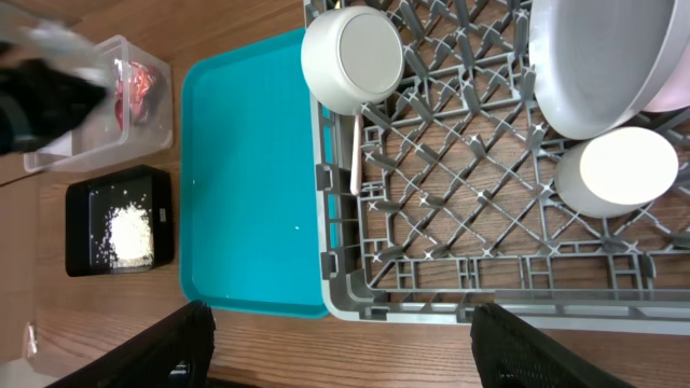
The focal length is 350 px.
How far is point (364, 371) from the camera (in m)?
0.443
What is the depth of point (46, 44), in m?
0.365
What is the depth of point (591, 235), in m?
0.342
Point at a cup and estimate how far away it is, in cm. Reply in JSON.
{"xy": [617, 171], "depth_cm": 25.2}
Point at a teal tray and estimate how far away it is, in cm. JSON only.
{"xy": [250, 271], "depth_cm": 53.6}
